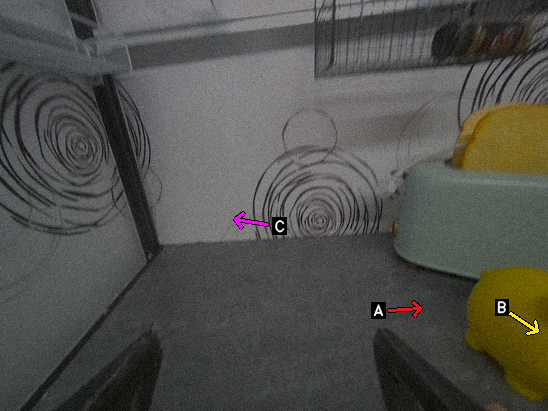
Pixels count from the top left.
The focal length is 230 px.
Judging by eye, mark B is 0.212 m from the camera.
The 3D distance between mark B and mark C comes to 0.509 m.
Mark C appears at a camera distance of 0.590 m.
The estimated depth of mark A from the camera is 0.340 m.
